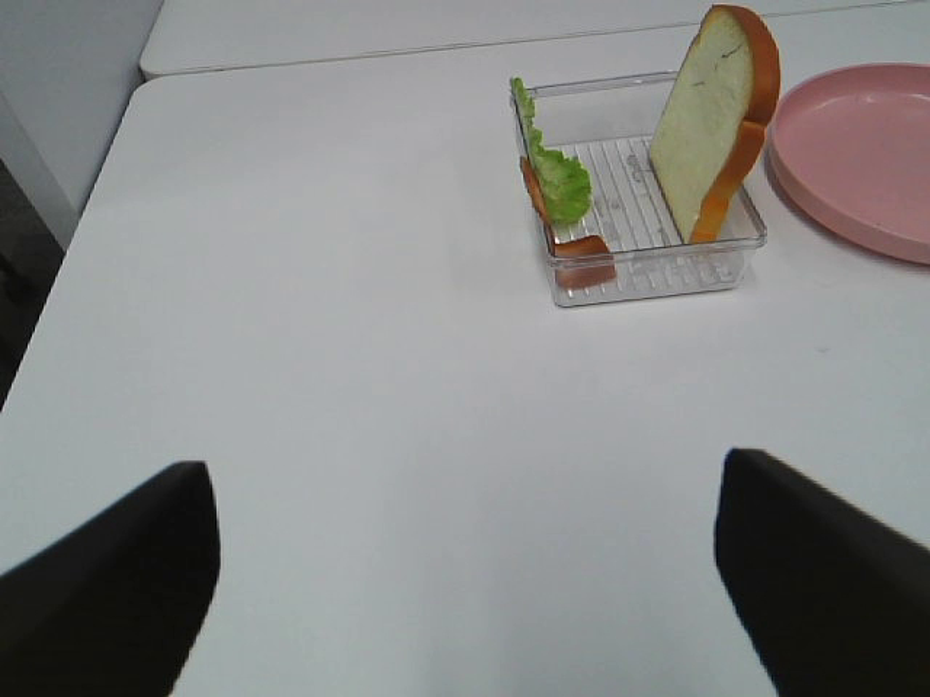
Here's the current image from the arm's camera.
[request] How far forward is the bread slice, measured from the fingertips along where the gripper points? Reply in plain English.
[reply] The approach-axis offset between the TCP and the bread slice is 0.366 m.
[request] Which side would I find the bread slice on relative to my fingers, left or right? Reply in plain English.
[reply] Relative to the gripper, the bread slice is on the right.
[request] what's the side-to-side gap from the fingers to the lettuce
Reply in plain English.
[reply] The TCP must translate sideways to align with the lettuce, by 0.075 m right.
[request] How much up-down offset separates the bread slice from the TCP's approach line in the tool frame? Reply in plain English.
[reply] On the wrist cam picture, the bread slice is away from where the fingers aim, vertically, by 0.016 m up.
[request] how far is the lettuce in front of gripper along the direction its pointing
Reply in plain English.
[reply] Along the tool axis, the lettuce sits beyond the tool tip by 0.392 m.
